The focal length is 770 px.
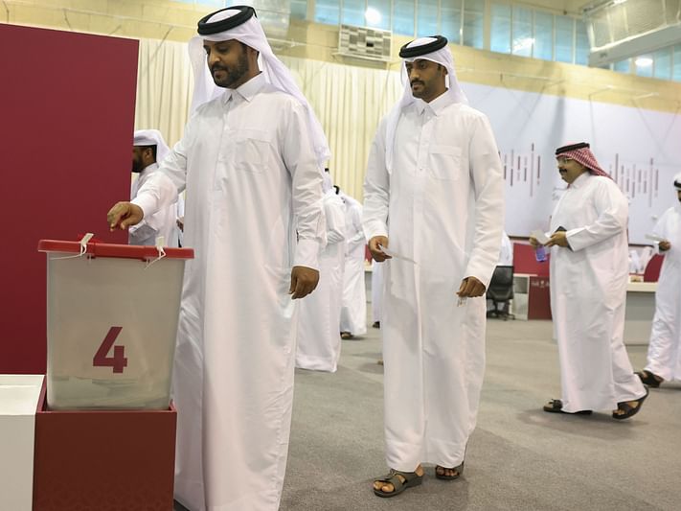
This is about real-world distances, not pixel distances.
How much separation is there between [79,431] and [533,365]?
5003 millimetres

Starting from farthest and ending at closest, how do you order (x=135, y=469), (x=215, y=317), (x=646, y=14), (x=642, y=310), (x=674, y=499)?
(x=646, y=14) → (x=642, y=310) → (x=674, y=499) → (x=215, y=317) → (x=135, y=469)

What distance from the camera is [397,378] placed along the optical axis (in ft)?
8.93

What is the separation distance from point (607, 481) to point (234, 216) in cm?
176

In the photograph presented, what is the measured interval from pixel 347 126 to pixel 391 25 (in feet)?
6.32

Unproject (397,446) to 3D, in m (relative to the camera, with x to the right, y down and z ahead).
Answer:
(0.20, 0.66, 2.66)

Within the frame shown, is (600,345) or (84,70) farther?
(600,345)

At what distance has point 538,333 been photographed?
30.0 feet

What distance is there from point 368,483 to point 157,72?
10.1m

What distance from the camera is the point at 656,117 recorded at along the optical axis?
1493cm

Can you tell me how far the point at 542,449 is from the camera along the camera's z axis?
11.0ft

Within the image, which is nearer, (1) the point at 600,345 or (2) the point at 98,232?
(2) the point at 98,232

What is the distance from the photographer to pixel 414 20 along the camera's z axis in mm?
13294

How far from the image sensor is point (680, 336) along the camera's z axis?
18.3 ft

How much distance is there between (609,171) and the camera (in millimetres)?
14399

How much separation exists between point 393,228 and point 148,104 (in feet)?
31.4

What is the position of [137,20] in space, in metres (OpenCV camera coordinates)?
(-3.06, -3.54, 11.60)

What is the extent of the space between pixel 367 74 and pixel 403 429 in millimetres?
10995

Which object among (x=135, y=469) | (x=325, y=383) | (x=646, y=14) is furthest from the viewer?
(x=646, y=14)

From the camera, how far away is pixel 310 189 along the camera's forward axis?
228 centimetres

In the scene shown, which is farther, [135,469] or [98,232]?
[98,232]

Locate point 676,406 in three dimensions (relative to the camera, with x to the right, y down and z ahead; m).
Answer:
(2.08, 0.94, 4.70)

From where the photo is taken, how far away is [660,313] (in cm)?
575
